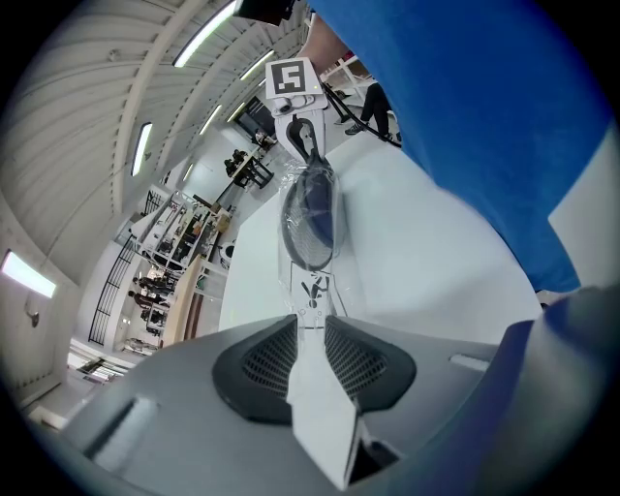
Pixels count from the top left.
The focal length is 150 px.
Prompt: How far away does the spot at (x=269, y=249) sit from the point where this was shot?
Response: ~386 millimeters.

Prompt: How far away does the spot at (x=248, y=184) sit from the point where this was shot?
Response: ~4312 millimeters.

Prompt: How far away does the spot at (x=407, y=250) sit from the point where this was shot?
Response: ~170 millimeters.

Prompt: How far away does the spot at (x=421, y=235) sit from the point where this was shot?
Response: ~166 millimeters.

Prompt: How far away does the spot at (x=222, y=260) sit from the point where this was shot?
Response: ~1970 millimeters.

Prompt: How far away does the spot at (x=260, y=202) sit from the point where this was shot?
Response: ~2937 millimeters.

